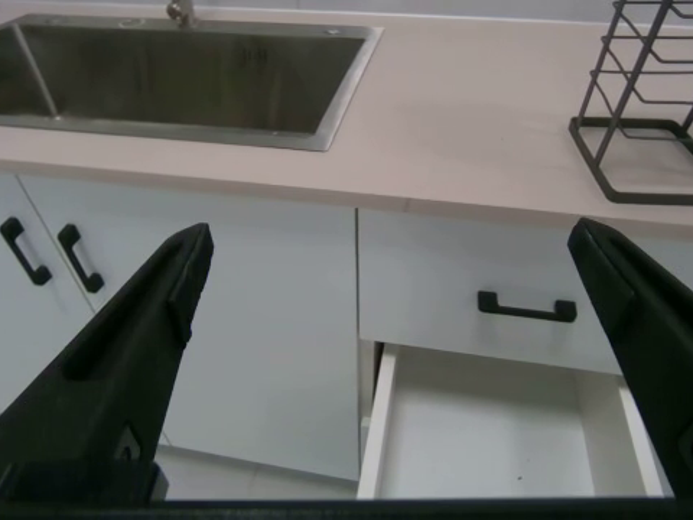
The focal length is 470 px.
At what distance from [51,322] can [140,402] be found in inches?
28.69

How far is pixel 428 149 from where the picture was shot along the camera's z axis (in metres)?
0.49

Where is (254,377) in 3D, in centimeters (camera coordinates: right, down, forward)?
(-13.3, 17.1, 68.7)

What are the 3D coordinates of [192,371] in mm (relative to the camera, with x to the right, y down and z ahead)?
(-229, 168, 710)

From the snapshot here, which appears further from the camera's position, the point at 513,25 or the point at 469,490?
the point at 513,25

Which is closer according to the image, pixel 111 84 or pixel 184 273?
pixel 184 273

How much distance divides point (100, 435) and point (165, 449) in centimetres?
101.4

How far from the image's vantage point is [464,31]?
798mm

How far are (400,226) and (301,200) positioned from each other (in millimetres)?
99

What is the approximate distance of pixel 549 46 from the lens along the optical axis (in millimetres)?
720

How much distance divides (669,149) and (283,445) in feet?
2.30

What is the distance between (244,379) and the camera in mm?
695

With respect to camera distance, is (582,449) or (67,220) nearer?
(67,220)

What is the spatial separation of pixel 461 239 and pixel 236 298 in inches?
11.13

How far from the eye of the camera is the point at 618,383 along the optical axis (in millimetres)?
577

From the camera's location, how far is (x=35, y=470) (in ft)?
0.21

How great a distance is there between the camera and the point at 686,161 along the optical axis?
18.07 inches

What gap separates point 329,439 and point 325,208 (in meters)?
0.45

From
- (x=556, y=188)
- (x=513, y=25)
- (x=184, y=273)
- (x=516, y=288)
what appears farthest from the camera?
(x=513, y=25)

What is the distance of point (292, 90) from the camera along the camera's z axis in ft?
2.70

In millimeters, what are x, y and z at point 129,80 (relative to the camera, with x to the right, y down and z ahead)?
(-395, -326, 876)

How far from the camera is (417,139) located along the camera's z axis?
1.655 feet

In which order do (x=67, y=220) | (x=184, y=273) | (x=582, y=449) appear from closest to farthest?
(x=184, y=273)
(x=67, y=220)
(x=582, y=449)
